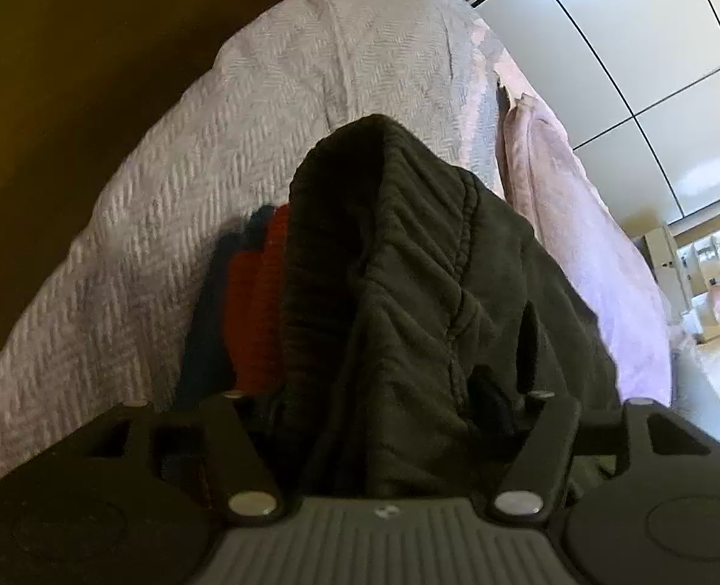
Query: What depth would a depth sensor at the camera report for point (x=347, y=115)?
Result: 38.7 cm
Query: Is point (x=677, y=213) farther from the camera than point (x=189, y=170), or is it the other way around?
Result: Point (x=677, y=213)
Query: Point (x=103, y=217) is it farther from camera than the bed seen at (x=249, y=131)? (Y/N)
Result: N
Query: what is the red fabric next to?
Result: it's right next to the dark garment, on the pale textured bedding.
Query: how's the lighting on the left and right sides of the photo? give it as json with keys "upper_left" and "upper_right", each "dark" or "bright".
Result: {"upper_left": "dark", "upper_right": "bright"}
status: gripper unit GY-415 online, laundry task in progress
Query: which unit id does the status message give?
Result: GY-415
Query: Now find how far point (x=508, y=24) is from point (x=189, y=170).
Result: 173.5 cm
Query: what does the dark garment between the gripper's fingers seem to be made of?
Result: it looks like a soft, thick fabric with stitched seams.
